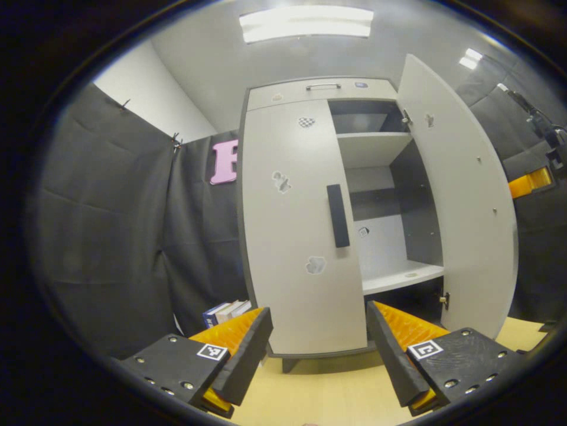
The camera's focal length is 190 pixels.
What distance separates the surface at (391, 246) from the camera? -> I'd say 65 centimetres.
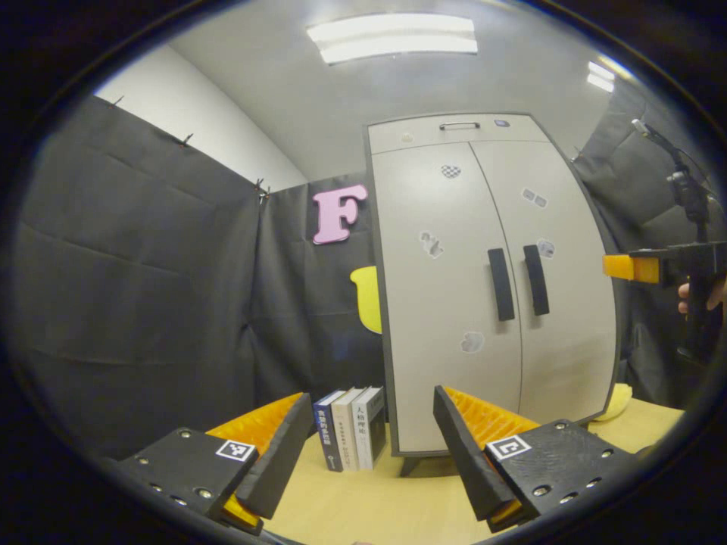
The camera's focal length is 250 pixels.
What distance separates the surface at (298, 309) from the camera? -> I'd say 111 centimetres.
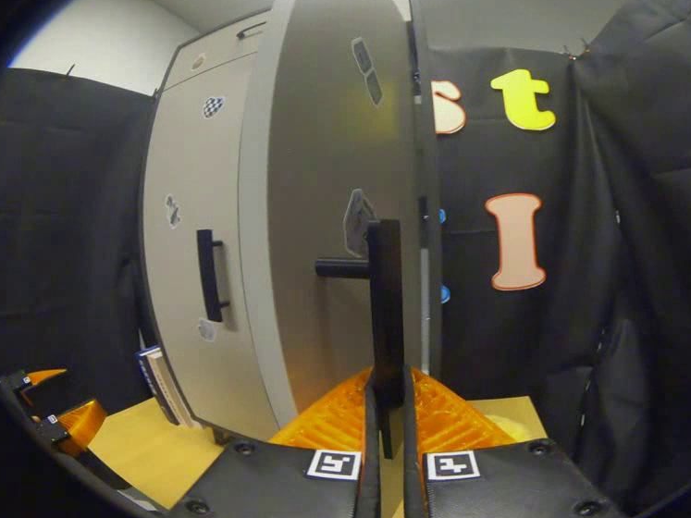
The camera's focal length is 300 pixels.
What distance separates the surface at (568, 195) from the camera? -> I'd say 76 centimetres.
